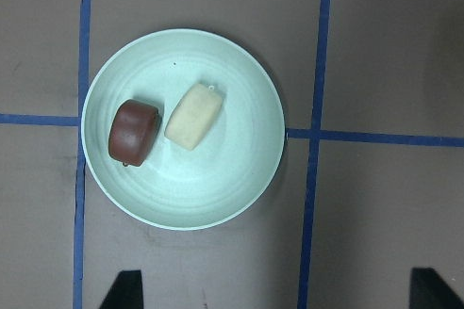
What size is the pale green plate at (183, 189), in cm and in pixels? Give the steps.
Real span ≈ 20.1 cm
Edges: (81, 129), (284, 129)
Span in the image = 284 - 81 = 203 px
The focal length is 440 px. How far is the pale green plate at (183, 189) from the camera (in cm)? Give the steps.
Depth = focal length × real span / span in the image = 440 × 20.1 / 203 = 43.6 cm
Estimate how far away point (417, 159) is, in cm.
45.7
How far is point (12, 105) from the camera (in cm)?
45.6
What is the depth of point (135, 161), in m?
0.42
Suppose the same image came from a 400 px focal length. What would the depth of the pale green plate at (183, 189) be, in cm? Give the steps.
Depth = focal length × real span / span in the image = 400 × 20.1 / 203 = 39.6 cm
